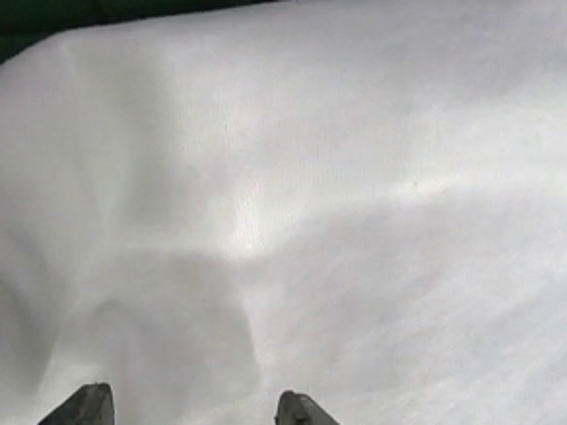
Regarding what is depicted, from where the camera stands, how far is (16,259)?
0.149 meters

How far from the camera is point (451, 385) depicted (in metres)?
0.202

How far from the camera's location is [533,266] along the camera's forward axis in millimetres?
204

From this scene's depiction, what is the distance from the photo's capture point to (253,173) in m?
0.163

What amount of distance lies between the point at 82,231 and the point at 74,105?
0.083 feet

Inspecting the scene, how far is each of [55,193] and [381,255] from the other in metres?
0.078

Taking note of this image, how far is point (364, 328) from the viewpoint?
0.610 ft

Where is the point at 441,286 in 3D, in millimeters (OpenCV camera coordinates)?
(39, 19, 194)

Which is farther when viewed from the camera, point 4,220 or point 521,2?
point 521,2

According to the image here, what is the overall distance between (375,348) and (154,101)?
0.267 ft

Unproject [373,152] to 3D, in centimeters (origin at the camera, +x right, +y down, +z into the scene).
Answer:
(2.0, -1.3, 17.5)

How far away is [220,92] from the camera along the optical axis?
0.158 metres

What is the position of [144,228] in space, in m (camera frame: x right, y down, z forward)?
(-0.029, 0.003, 0.158)

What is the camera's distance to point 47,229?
151mm

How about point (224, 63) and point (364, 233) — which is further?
point (364, 233)

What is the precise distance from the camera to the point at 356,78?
0.168 metres

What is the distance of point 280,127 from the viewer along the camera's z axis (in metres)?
0.164

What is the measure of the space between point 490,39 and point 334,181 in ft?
0.155

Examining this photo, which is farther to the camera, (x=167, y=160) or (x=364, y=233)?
(x=364, y=233)

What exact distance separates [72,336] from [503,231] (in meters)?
0.110
